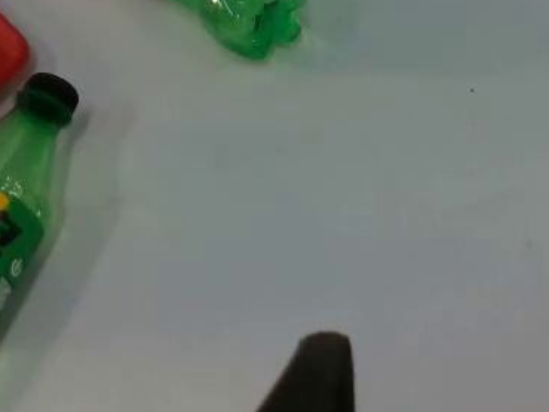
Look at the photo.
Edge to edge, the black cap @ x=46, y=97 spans 0.03 meters.
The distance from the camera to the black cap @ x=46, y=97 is 0.49 meters.
